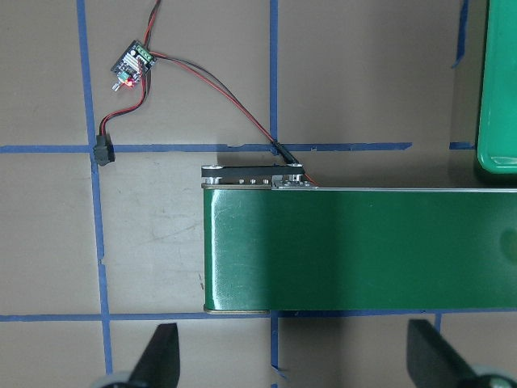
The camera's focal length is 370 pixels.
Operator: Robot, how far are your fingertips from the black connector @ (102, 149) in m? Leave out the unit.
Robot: 0.398
